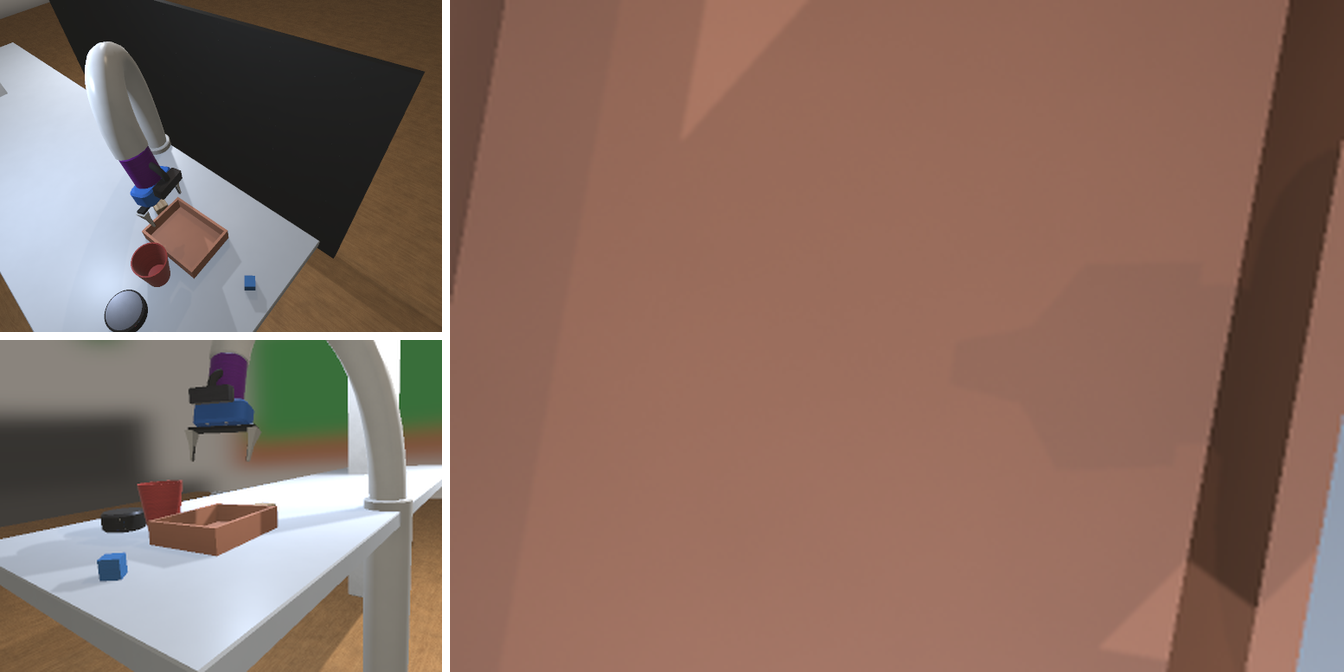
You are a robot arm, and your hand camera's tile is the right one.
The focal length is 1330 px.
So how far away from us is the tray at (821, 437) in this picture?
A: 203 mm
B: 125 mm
A

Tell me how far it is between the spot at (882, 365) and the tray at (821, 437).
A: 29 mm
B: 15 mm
B

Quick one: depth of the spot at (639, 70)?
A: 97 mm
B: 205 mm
B

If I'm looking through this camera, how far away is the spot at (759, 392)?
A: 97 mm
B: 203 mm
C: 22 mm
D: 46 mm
B

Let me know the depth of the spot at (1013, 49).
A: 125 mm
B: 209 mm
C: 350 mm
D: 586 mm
B

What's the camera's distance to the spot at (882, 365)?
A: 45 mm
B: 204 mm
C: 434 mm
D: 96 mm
B

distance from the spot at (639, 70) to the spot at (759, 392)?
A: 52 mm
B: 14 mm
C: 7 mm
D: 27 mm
A

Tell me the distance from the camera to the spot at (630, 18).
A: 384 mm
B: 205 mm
B

